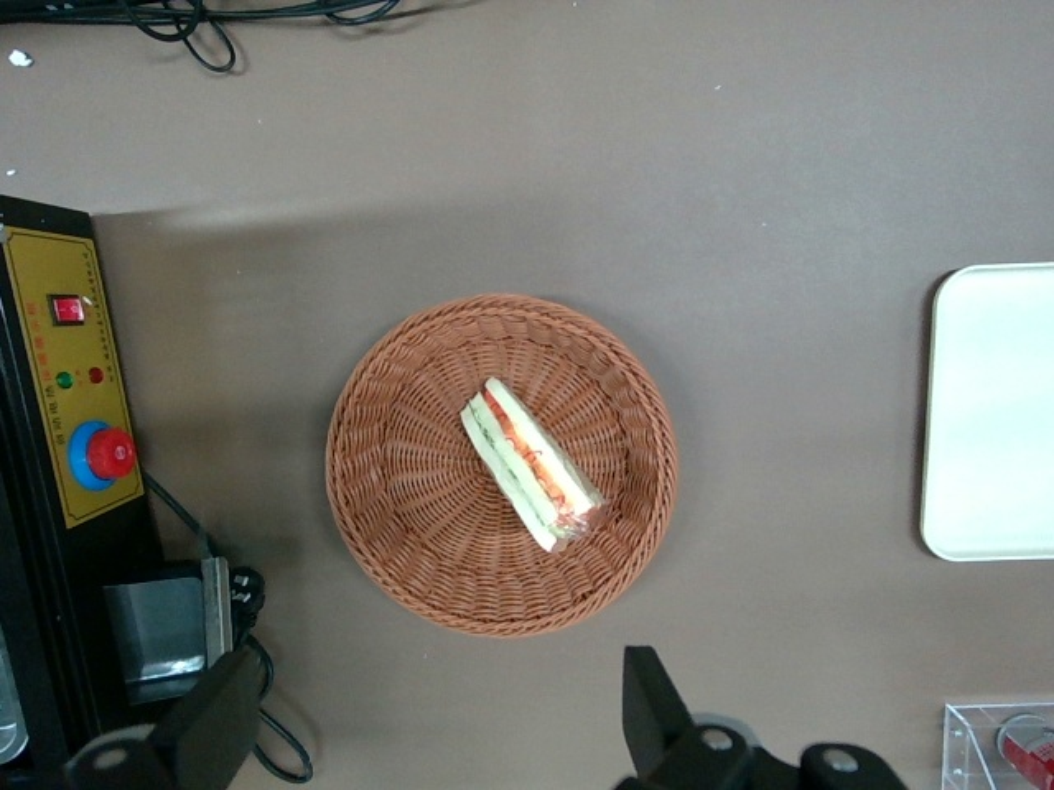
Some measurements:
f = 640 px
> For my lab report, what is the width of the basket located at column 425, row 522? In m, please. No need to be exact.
0.29 meters.
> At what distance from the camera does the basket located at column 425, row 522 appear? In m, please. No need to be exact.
0.58 meters.
